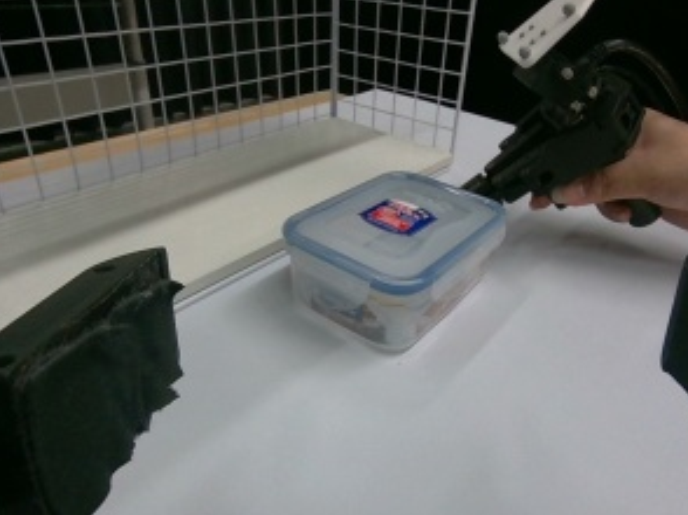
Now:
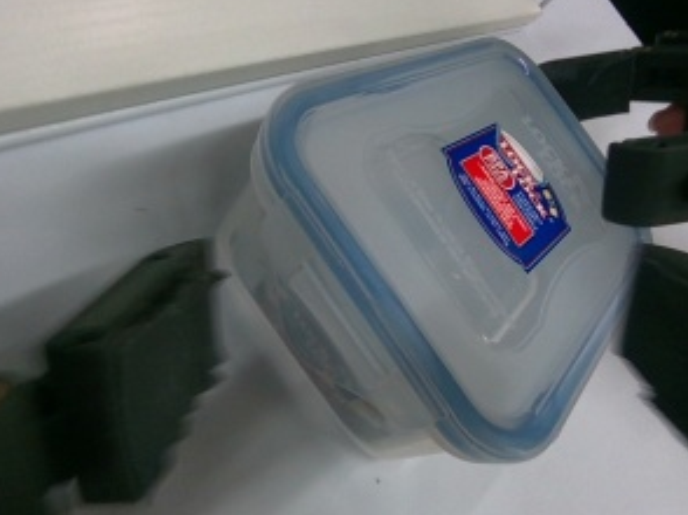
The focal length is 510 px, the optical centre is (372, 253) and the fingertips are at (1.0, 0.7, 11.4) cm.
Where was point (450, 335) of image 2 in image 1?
[375, 261]
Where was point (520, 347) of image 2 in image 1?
[413, 257]
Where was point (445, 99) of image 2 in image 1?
[359, 199]
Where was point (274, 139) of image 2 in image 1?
[285, 232]
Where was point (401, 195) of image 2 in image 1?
[341, 231]
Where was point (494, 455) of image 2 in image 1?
[405, 287]
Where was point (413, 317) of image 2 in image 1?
[355, 260]
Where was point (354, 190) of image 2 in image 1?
[321, 235]
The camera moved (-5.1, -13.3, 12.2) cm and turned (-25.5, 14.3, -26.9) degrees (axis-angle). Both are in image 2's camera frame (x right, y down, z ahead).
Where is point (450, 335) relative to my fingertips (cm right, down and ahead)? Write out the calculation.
In image 1: (375, 261)
Lens distortion: small
Without the rotation = (375, 261) rotated by (25.5, -14.3, 26.9) degrees = (296, -8)
Parallax in y = -8 - 335 = -343 px
Pixels from centre = -8 - 253 = -261 px
Depth = (focal length * move down - pixels from centre * move ahead) / parallax = (510 * (-13.3) - (-261) * 12.2) / (-343) = (-6783 - (-3184.2)) / (-343) = -3598.8 / (-343) = 10.5 cm
Right of the camera = (x - centre x) * depth / focal length = (450 - 372) * 10.5 / 510 = 1.6 cm
Down from the camera = (y - centre y) * depth / focal length = (335 - 253) * 10.5 / 510 = 1.7 cm
Offset = (right, down, depth) - fingertips = (1.6, 1.7, 10.5) - (1.0, 0.7, 11.4) = (0.6, 1.0, -0.9) cm
Between the fingers? yes
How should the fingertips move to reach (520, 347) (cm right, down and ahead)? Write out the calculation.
In image 1: (413, 257)
Lens distortion: small
Without the rotation = (413, 257) rotated by (25.5, -14.3, 26.9) degrees = (336, 11)
Parallax in y = 11 - 347 = -336 px
Pixels from centre = 11 - 253 = -242 px
Depth = (focal length * move down - pixels from centre * move ahead) / parallax = (510 * (-13.3) - (-242) * 12.2) / (-336) = (-6783 - (-2952.4)) / (-336) = -3830.6 / (-336) = 11.4 cm
Right of the camera = (x - centre x) * depth / focal length = (520 - 372) * 11.4 / 510 = 3.3 cm
Down from the camera = (y - centre y) * depth / focal length = (347 - 253) * 11.4 / 510 = 2.1 cm
Offset = (right, down, depth) - fingertips = (3.3, 2.1, 11.4) - (1.0, 0.7, 11.4) = (2.3, 1.4, 0.0) cm
Between the fingers? maybe
